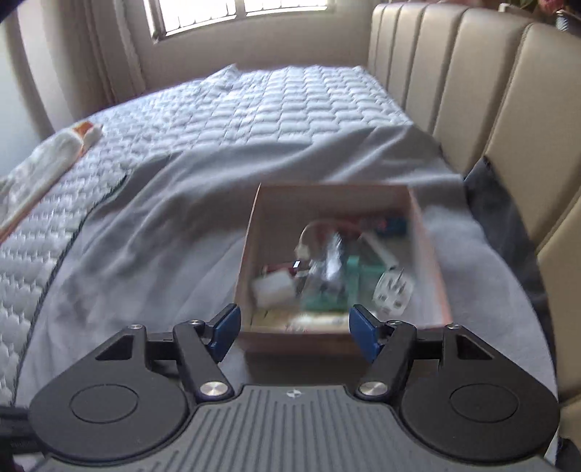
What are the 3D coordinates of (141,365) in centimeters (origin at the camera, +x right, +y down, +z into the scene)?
(-4.1, 3.3, 6.0)

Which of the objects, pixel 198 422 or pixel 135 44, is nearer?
pixel 198 422

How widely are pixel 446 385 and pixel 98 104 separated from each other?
2570mm

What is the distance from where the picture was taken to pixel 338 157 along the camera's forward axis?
45.0 cm

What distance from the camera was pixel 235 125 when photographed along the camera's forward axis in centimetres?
63.8

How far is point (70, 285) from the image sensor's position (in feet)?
1.04

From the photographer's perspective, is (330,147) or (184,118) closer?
(330,147)

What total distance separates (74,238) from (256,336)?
18.26 inches

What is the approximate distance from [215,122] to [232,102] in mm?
154

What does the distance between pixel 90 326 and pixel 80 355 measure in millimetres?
46

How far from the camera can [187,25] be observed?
1.45 metres

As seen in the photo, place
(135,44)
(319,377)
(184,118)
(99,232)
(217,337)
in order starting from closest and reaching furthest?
(217,337)
(319,377)
(99,232)
(184,118)
(135,44)

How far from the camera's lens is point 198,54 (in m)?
1.61

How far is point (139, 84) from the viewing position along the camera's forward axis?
5.447ft

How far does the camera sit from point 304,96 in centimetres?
73.8

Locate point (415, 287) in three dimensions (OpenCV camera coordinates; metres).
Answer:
(0.135, 0.046, 0.281)

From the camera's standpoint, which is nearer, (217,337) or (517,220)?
(217,337)

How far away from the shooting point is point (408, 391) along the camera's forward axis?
0.174ft

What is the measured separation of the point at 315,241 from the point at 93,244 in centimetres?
36.5

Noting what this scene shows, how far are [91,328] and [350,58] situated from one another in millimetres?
2107

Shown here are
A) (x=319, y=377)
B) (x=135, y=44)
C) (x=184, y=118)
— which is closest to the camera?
(x=319, y=377)

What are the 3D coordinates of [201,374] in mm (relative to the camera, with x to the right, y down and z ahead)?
(-24, 34, 62)

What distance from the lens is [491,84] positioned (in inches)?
10.71
